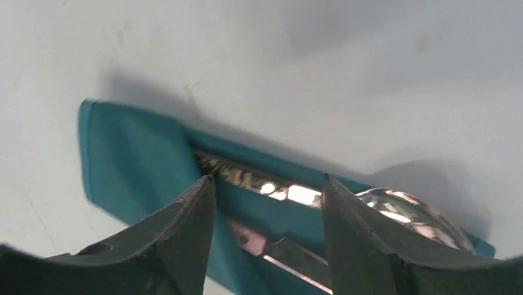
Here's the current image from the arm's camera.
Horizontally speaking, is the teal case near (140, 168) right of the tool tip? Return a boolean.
False
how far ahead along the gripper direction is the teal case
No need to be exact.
41 millimetres
